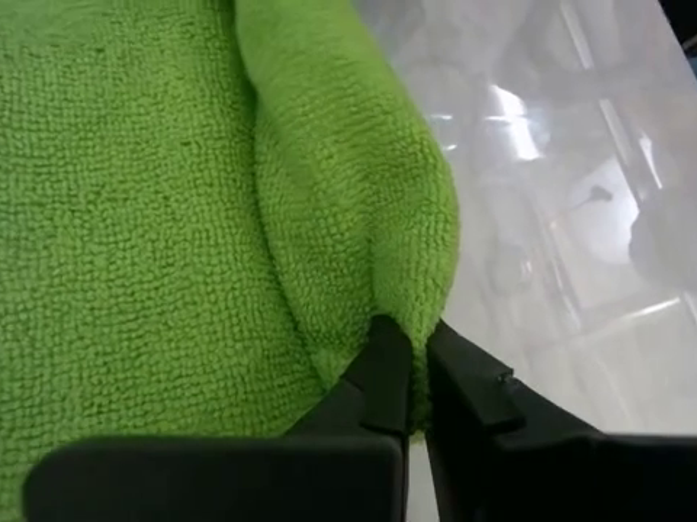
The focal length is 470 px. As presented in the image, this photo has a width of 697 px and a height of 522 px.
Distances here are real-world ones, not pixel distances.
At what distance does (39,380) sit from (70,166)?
0.049 m

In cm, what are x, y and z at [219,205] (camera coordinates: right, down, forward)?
(-3.3, -1.4, 12.1)

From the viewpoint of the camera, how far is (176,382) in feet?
0.341

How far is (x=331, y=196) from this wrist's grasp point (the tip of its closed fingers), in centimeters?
4.0

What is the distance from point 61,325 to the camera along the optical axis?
0.100 meters

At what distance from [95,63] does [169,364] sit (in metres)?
0.080

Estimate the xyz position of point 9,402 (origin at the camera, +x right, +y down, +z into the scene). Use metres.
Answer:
(-0.066, 0.028, 0.093)

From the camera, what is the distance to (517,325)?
0.455ft

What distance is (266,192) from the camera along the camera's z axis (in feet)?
0.400

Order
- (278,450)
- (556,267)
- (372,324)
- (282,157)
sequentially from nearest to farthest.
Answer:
(278,450) → (372,324) → (282,157) → (556,267)

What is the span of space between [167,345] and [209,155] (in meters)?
0.050

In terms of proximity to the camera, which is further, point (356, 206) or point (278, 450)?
point (356, 206)

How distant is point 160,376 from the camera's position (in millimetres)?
103

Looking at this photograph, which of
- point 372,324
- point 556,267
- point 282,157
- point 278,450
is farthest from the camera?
point 556,267

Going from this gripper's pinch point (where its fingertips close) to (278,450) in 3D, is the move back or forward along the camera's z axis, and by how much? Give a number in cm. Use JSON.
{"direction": "back", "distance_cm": 7.4}

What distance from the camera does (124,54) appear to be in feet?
0.412

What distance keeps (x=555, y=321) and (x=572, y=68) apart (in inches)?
4.58

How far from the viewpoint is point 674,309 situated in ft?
0.553

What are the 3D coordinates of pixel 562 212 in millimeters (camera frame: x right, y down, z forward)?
(76, -17, 163)

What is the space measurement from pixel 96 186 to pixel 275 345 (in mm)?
56

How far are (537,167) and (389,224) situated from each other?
0.279 feet

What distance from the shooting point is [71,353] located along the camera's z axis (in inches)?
3.91

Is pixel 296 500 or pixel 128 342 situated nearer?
pixel 296 500

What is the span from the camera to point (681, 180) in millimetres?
199

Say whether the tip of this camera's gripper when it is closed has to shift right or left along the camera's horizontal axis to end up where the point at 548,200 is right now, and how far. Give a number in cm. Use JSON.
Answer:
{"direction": "right", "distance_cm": 5.5}

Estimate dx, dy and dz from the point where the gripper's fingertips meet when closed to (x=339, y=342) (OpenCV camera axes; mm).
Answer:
(-17, -1, 2)
